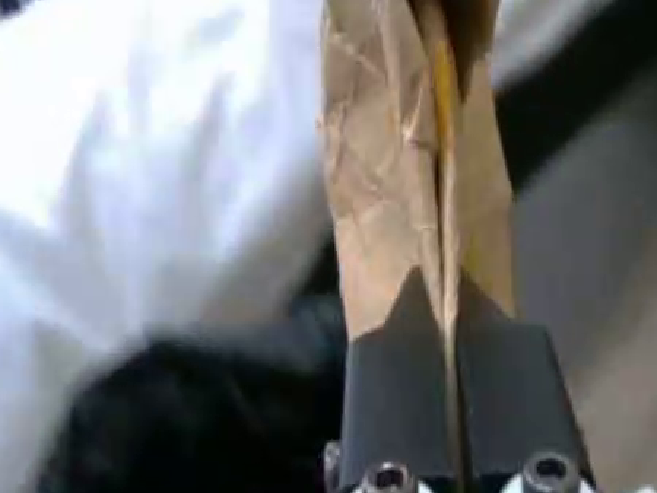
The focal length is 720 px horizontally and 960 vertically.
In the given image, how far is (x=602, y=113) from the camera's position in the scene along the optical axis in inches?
35.41

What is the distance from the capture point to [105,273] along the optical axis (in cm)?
57.7

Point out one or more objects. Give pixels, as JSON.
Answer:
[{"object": "paper", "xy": [402, 50]}]

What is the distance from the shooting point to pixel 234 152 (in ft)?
2.006

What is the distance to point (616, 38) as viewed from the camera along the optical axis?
852 mm

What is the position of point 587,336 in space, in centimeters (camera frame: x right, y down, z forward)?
(33.3, 8.6, 90.0)

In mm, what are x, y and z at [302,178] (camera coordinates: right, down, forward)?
(-21, -45, 631)

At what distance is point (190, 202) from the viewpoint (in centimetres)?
60.0

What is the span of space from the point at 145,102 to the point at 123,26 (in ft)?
0.167

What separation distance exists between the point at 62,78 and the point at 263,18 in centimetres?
16.8

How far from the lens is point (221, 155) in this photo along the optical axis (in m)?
0.608

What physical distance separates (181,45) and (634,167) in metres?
0.650

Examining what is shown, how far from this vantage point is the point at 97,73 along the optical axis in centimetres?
58.7

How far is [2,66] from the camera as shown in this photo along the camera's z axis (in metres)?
0.570
